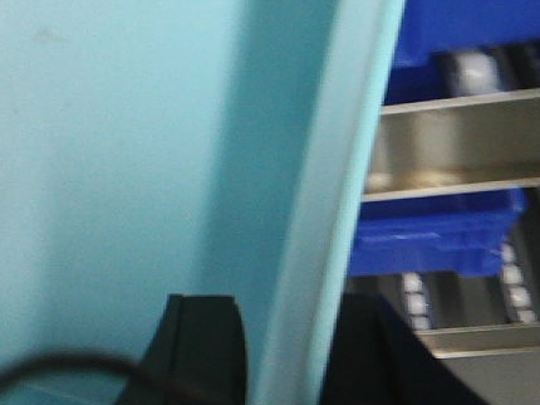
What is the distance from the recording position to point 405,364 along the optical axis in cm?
8.7

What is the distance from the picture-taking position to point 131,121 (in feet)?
0.575

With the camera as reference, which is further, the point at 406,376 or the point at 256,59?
the point at 256,59

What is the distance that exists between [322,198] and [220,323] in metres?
0.032

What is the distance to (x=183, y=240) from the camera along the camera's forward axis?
184 millimetres

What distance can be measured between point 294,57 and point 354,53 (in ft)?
0.178

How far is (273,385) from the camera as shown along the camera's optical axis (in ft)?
0.311

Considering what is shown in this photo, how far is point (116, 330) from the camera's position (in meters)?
0.195

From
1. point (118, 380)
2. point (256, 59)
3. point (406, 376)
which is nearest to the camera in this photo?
point (406, 376)

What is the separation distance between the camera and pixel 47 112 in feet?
0.584

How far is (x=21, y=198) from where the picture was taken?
0.611 ft

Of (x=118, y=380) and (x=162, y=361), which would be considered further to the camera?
(x=118, y=380)

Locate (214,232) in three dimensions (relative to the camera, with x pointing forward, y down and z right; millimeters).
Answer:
(181, 9, -16)

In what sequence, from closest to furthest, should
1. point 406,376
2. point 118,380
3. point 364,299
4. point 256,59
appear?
1. point 406,376
2. point 364,299
3. point 256,59
4. point 118,380

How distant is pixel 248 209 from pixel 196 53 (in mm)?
46

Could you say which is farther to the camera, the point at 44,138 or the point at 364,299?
the point at 44,138

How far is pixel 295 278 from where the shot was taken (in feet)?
0.346

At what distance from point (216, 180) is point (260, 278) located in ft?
0.101

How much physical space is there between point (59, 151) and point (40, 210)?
19 millimetres

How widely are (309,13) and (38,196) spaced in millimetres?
96

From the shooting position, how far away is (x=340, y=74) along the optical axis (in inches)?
4.50

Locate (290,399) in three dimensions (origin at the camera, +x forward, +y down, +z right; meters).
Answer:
(0.092, 0.028, 0.003)

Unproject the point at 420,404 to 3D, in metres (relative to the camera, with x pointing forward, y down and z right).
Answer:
(0.077, 0.025, 0.018)
